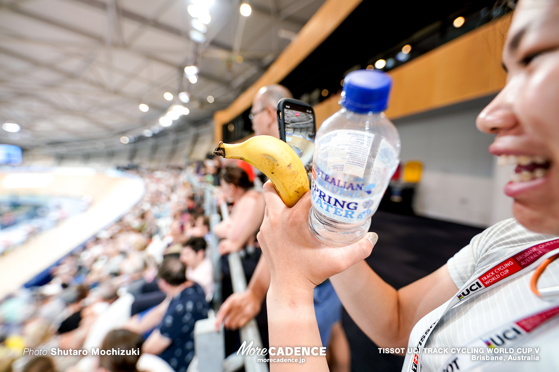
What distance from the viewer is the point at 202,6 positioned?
408 cm

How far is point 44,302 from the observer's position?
3.34 meters

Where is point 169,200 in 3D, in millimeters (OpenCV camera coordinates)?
(-4968, 638, 9508)

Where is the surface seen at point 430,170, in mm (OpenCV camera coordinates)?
(3574, -368, 4980)

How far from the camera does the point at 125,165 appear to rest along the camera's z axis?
25219mm

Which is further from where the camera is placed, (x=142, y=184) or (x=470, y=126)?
(x=142, y=184)

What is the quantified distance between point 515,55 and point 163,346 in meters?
2.37

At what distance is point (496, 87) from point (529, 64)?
409 centimetres

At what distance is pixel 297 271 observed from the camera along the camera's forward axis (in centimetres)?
49

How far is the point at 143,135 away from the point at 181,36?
19.0 metres

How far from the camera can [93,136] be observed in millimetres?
24359

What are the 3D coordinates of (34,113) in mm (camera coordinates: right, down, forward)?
(-20642, -6088, 17719)

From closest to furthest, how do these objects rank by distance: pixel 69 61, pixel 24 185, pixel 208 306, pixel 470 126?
pixel 208 306 < pixel 470 126 < pixel 69 61 < pixel 24 185

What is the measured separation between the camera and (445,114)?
14.9ft

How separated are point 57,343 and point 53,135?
31.9 meters

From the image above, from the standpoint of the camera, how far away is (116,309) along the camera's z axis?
98.3 inches

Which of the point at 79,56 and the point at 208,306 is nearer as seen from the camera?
the point at 208,306

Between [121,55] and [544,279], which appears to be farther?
[121,55]

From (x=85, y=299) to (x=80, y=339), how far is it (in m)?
1.00

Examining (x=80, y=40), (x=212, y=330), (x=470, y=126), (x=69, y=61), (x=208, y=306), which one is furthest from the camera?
(x=69, y=61)

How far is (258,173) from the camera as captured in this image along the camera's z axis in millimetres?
2939

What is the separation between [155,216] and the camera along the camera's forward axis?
7.55m

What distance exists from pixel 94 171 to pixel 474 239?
21269 millimetres
